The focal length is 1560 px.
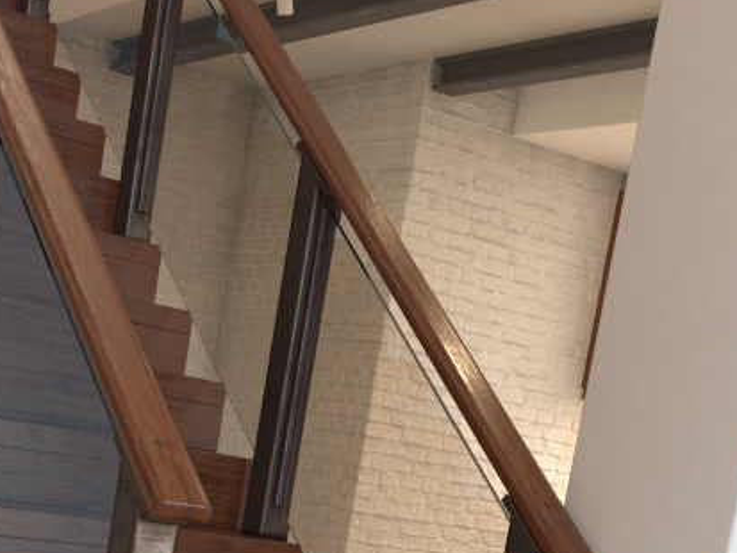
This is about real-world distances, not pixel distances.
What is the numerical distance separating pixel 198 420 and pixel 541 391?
4204 mm

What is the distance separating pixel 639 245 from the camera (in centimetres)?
319

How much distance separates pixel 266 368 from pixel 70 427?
1.21m

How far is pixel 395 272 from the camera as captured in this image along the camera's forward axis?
3.66m

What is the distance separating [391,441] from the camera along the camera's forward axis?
3606mm

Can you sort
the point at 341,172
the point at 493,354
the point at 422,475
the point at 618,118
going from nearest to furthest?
the point at 422,475
the point at 341,172
the point at 618,118
the point at 493,354

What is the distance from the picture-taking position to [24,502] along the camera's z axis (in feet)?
9.99

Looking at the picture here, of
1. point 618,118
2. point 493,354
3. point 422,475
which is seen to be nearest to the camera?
point 422,475

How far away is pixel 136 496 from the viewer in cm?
259

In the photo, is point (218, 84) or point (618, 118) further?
point (618, 118)

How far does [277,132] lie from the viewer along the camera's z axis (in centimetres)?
428

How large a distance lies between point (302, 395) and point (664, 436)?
46.2 inches

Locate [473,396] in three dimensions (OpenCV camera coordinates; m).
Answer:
(0.22, 0.25, 3.36)

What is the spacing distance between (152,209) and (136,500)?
2.27 metres

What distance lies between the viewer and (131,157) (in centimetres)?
486

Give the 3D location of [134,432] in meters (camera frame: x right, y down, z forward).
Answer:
(-0.39, 0.25, 2.63)

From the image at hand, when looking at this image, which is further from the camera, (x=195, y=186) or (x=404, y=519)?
(x=195, y=186)

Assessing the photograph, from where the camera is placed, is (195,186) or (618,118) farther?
(618,118)

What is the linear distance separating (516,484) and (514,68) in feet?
14.7

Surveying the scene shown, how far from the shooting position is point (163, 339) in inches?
178

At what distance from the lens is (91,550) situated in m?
2.77

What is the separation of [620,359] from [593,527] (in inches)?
13.0

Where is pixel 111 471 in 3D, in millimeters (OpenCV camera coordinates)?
(-456, 336, 2763)
